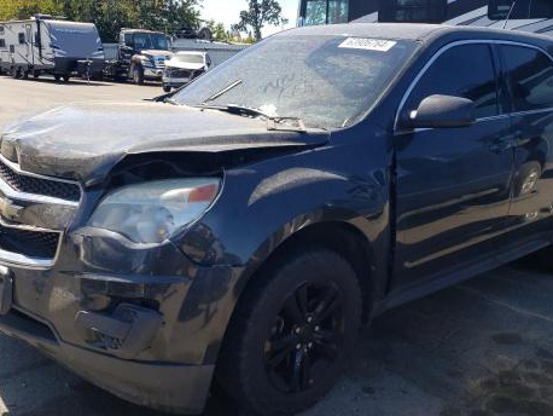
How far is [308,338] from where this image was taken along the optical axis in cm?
276

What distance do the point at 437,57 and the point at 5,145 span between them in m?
2.30

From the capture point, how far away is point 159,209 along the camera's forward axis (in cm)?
232

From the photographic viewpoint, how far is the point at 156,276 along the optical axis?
2.24 m

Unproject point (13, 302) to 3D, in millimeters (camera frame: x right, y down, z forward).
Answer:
(-1057, 382, 2514)

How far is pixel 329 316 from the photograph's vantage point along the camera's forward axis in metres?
2.85

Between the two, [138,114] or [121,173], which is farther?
[138,114]

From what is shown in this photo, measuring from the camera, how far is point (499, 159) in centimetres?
365

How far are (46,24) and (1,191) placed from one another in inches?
1048

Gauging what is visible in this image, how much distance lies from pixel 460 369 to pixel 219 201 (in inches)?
71.1

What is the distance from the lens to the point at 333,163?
2755 millimetres

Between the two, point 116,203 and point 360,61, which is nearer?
point 116,203

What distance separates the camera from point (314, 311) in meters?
2.77

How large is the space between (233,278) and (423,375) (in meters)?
1.43

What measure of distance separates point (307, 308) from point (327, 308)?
0.40ft

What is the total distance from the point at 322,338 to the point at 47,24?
27212 millimetres

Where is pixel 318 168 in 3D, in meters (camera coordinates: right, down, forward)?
(0.18, -0.17, 2.68)

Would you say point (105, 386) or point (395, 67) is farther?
point (395, 67)

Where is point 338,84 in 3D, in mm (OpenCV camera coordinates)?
(340, -674, 3301)

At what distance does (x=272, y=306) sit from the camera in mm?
2515

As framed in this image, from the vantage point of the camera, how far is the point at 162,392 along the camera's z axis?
2347 mm
